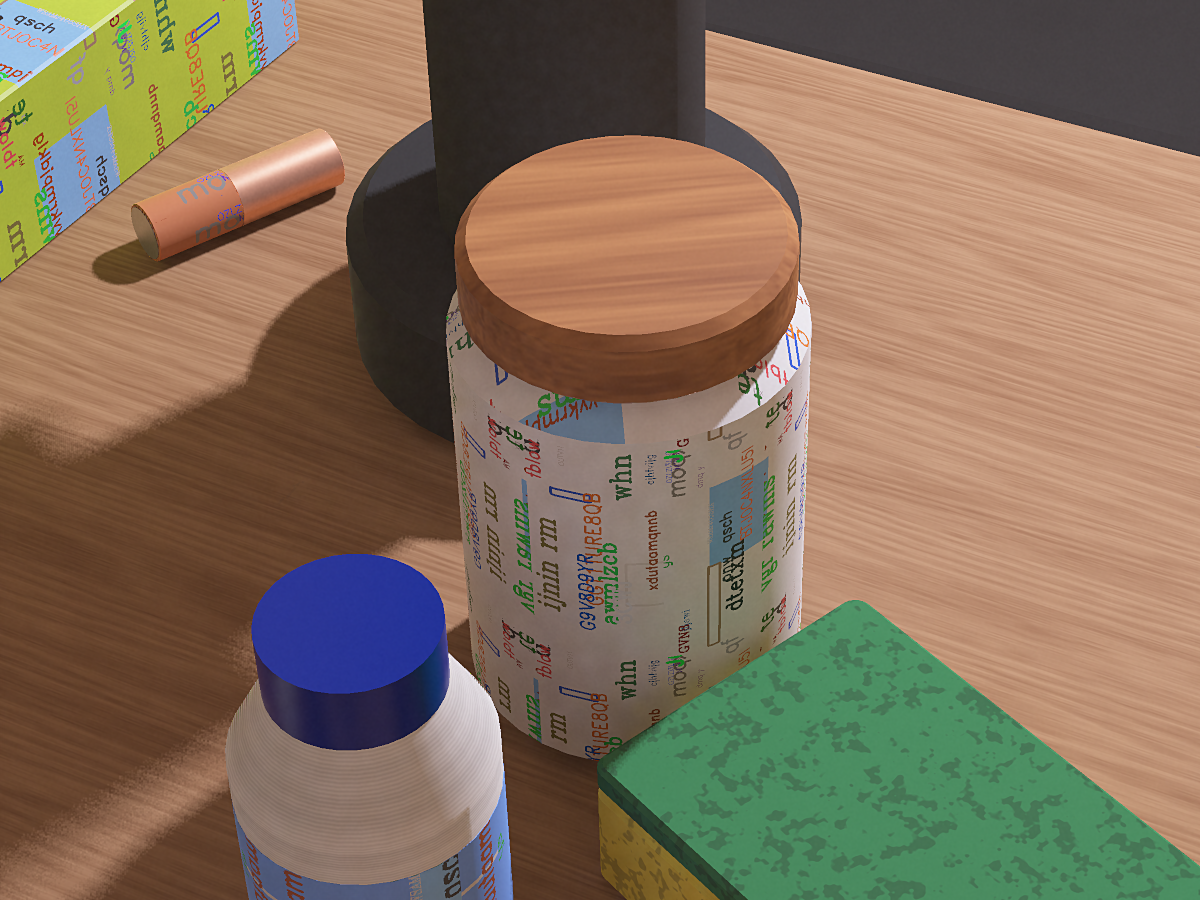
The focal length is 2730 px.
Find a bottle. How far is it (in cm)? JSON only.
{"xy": [365, 745], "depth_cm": 42.0}
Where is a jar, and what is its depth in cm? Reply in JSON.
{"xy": [627, 432], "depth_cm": 45.6}
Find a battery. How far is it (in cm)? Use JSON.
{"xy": [237, 194], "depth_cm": 63.4}
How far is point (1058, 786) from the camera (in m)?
0.47
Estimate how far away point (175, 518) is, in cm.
57.1
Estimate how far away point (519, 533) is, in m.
0.48
